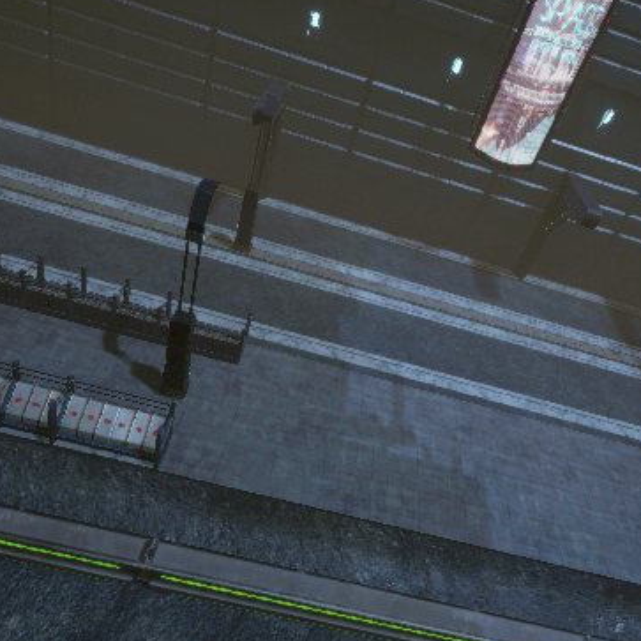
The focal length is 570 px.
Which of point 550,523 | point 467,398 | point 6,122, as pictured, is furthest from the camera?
point 6,122

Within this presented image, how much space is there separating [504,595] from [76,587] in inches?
378

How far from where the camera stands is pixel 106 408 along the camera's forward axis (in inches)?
521

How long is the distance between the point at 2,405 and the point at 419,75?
57.4 ft

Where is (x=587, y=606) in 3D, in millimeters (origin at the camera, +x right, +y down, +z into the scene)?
(6650, 7094, 13598)

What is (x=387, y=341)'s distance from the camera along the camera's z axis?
18.8 meters

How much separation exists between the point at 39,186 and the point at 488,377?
17.3 meters

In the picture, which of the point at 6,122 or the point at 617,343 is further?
the point at 6,122

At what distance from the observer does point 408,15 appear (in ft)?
65.0

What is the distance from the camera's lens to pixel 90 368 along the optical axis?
15.0 m

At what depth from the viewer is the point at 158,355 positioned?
1586 centimetres

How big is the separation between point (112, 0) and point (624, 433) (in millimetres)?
23430

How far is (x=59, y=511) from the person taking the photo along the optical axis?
1282cm

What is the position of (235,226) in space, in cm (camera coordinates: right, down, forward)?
(-319, -363, 2218)

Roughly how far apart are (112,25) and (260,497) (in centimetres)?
1824

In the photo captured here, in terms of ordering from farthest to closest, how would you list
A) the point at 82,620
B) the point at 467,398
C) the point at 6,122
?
the point at 6,122 > the point at 467,398 > the point at 82,620

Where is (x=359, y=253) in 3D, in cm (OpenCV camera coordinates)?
(167, -273, 2298)

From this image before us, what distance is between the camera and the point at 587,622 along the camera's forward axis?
13.5m

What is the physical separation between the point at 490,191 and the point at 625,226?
6.05m

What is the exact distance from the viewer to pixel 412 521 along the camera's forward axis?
44.4 feet

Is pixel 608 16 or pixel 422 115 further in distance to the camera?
pixel 422 115

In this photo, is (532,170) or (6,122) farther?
(6,122)

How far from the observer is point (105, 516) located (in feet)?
42.4
